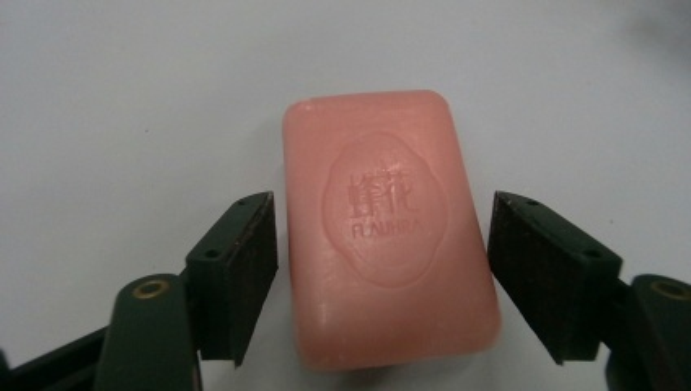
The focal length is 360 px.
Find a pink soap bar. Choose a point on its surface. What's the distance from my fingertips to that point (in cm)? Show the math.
Where the fingertips would meet: pixel (375, 219), depth ≈ 11.4 cm
Pink soap bar: pixel (395, 297), depth ≈ 8.6 cm
Ahead = object depth - fingertip depth = 8.6 - 11.4 = -2.8 cm
Right of the fingertips ≈ 0.2 cm
Down from the fingertips ≈ 1.7 cm
Distance = sqrt(ahead^2 + right^2 + down^2) = sqrt((-2.8)^2 + 0.2^2 + 1.7^2) = 3.3 cm
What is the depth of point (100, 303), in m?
0.110
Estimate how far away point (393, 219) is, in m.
0.093
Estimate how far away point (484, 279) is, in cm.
8.4
